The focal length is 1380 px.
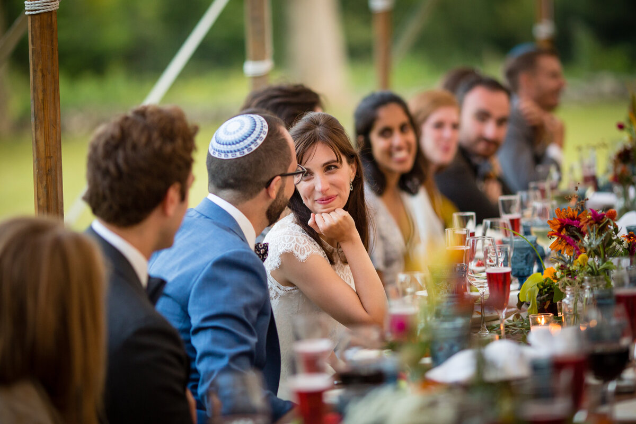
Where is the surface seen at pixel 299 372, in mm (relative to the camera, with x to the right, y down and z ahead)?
(-32, 284, 2432)

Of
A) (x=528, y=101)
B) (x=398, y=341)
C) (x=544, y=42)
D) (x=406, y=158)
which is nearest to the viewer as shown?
(x=398, y=341)

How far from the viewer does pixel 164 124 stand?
2.96m

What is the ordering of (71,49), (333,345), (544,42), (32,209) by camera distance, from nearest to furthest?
(333,345)
(544,42)
(32,209)
(71,49)

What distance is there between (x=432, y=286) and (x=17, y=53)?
24444 millimetres

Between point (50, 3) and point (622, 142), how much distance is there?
434cm

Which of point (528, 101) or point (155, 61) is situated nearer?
point (528, 101)

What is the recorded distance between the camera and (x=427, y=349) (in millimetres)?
3082

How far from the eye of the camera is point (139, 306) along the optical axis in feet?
8.89

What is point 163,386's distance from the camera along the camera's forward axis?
262 cm

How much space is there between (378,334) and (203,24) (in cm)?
499

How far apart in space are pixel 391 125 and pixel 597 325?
14.5 ft

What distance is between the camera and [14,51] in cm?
2686

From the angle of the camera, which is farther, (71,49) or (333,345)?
(71,49)

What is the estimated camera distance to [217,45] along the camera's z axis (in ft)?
104

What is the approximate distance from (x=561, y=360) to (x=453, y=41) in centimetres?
3186

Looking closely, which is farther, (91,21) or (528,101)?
(91,21)

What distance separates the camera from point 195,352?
11.4 feet

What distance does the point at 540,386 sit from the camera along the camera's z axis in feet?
6.73

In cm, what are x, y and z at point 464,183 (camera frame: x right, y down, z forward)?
(90, -18, 848)

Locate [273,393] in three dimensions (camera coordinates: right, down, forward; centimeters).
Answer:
(-12, 49, 375)

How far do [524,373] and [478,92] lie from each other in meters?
7.02

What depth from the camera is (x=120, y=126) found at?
2.92 m
